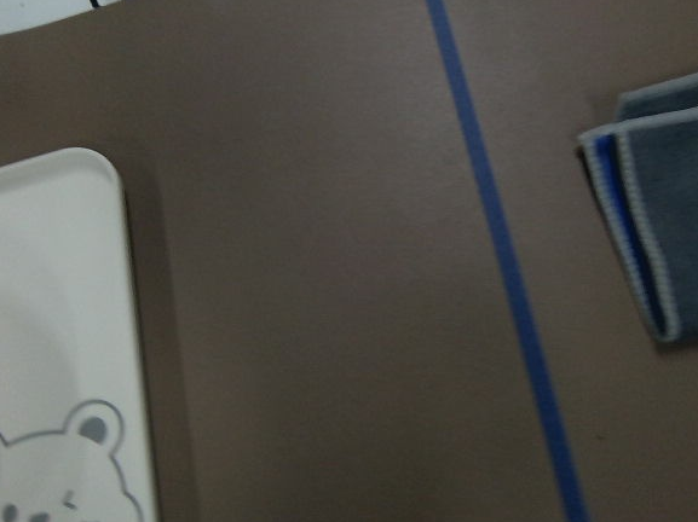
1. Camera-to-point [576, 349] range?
approx. 284 mm
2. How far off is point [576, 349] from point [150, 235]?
approx. 250 mm
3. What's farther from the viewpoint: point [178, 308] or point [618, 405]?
point [178, 308]
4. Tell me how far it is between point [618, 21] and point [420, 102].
approx. 124 mm
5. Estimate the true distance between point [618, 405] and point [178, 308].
approx. 242 mm
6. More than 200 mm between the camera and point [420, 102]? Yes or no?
yes
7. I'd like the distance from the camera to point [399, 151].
approx. 326 mm
